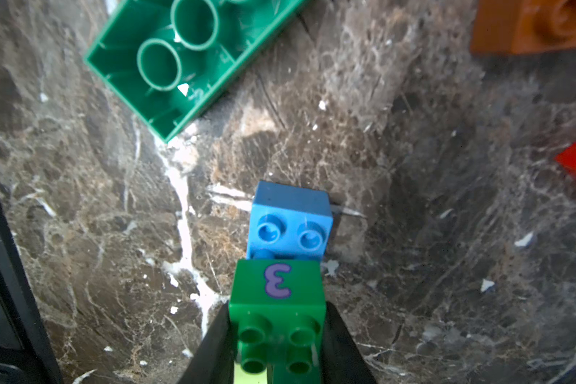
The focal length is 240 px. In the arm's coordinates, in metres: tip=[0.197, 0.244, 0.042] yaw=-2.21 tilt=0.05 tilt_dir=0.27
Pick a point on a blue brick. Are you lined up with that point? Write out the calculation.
Blue brick: at (289, 221)
Spot straight below the gripper: (276, 312)
Error right in the image ≈ 0.005 m
Error up in the image ≈ 0.031 m
Image right, in the arm's axes = (cos(yaw), sin(yaw)) = (cos(-2.21), sin(-2.21)) = (-0.597, -0.803)
Image up, in the arm's axes = (-sin(yaw), cos(yaw)) = (0.803, -0.597)
Move = error right × image right + error up × image up = 0.005 × (-0.597, -0.803) + 0.031 × (0.803, -0.597) = (0.022, -0.023) m
Goal = tip + move = (0.197, 0.244) + (0.022, -0.023) = (0.219, 0.221) m
Distance to move = √(0.022² + (-0.023)²) = 0.032 m
Lined up (within 0.02 m)? 0.032 ≥ 0.02, so no
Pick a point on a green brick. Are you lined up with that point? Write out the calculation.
Green brick: at (278, 288)
Spot straight below the gripper: (276, 312)
Error right in the image ≈ 0.001 m
Error up in the image ≈ 0.020 m
Image right, in the arm's axes = (cos(yaw), sin(yaw)) = (cos(-2.21), sin(-2.21)) = (-0.597, -0.803)
Image up, in the arm's axes = (-sin(yaw), cos(yaw)) = (0.803, -0.597)
Move = error right × image right + error up × image up = 0.001 × (-0.597, -0.803) + 0.020 × (0.803, -0.597) = (0.015, -0.013) m
Goal = tip + move = (0.197, 0.244) + (0.015, -0.013) = (0.212, 0.231) m
Distance to move = √(0.015² + (-0.013)²) = 0.01985 m
Lined up (within 0.02 m)? 0.01985 < 0.02, so yes
